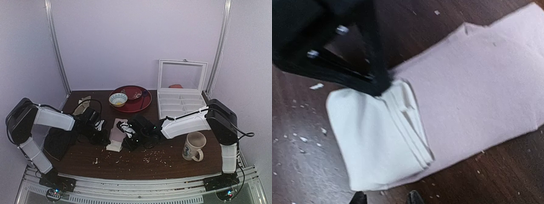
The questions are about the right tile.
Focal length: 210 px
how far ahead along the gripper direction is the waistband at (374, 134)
I'd say 61 millimeters.

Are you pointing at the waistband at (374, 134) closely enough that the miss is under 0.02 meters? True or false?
True

